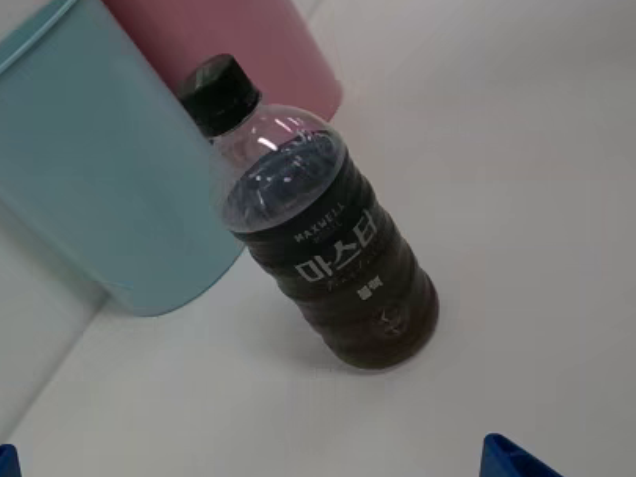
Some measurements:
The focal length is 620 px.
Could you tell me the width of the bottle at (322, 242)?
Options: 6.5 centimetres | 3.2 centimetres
6.5 centimetres

